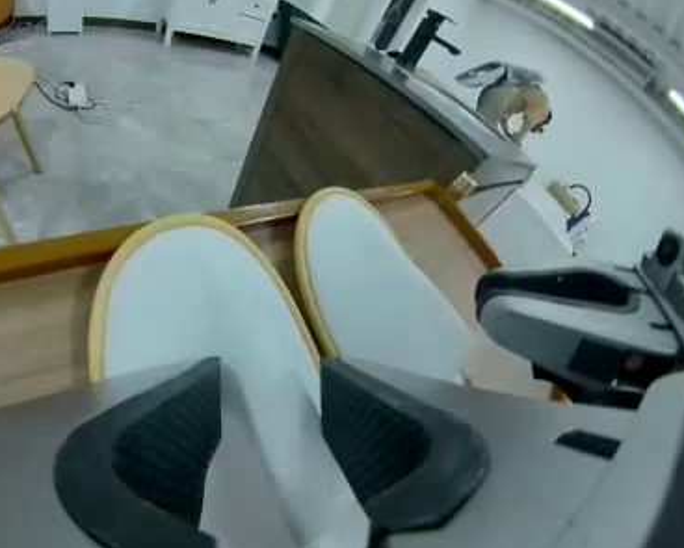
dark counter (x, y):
[354, 117]
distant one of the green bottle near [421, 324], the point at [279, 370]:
no green bottle in view
